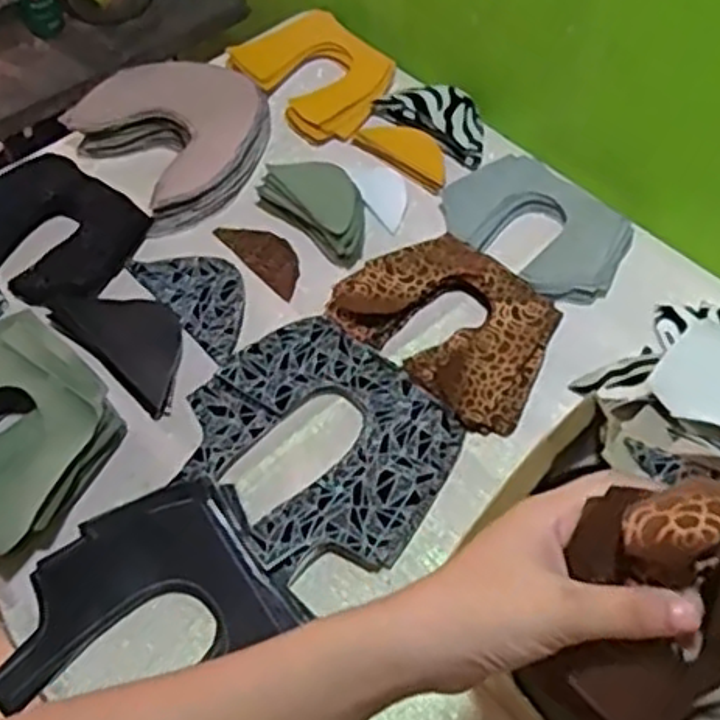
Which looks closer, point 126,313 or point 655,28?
point 655,28

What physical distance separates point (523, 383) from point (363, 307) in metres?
0.142

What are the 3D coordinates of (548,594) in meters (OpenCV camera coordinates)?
(0.071, 0.088, 0.357)

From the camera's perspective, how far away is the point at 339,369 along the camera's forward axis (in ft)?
2.282

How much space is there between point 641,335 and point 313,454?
281mm

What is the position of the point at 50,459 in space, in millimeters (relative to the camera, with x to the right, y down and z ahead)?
(-222, 68, 622)

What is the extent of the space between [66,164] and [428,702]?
0.580 metres

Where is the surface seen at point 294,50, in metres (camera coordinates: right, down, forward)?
(-0.071, -0.336, 0.902)

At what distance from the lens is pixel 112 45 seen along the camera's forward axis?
0.962 m

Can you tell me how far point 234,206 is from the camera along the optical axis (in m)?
0.816

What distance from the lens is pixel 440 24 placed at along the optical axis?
0.814 metres

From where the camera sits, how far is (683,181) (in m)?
0.736

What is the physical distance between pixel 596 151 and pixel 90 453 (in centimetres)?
50.1

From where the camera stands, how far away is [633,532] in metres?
0.356

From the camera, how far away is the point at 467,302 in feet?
2.461

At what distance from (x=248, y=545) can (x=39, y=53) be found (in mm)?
651

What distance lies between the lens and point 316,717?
1.187 feet

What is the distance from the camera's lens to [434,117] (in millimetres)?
830

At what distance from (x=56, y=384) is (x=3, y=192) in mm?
260
